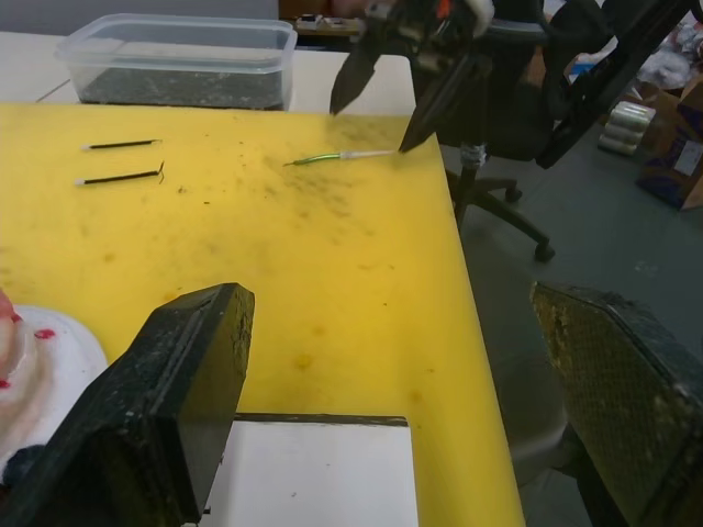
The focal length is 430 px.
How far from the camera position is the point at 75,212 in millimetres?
278

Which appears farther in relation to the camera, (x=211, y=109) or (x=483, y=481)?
(x=211, y=109)

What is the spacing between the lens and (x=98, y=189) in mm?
297

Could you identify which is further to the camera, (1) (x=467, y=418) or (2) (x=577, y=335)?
(1) (x=467, y=418)

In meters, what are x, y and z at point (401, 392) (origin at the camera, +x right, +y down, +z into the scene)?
(0.024, 0.059, 0.199)

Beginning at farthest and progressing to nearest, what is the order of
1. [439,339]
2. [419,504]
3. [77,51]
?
[77,51]
[439,339]
[419,504]

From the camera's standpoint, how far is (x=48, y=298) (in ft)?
0.736

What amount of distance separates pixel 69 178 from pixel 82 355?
182 millimetres

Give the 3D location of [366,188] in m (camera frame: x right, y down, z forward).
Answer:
(0.012, -0.056, 0.316)

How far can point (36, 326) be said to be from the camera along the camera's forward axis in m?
0.183

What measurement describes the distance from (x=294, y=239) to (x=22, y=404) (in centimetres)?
15.9

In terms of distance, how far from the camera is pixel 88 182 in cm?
29.9

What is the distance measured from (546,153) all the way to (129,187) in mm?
1111

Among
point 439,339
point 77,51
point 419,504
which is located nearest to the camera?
point 419,504

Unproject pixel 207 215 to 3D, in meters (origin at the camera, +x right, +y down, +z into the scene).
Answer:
(-0.093, -0.032, 0.282)

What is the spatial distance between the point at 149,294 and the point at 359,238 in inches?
4.93

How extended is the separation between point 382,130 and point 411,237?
149 mm

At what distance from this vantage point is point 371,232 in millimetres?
280

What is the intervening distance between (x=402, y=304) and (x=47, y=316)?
0.169m

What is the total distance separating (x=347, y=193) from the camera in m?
0.310

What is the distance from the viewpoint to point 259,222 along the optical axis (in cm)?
28.0

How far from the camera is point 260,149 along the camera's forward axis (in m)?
0.349
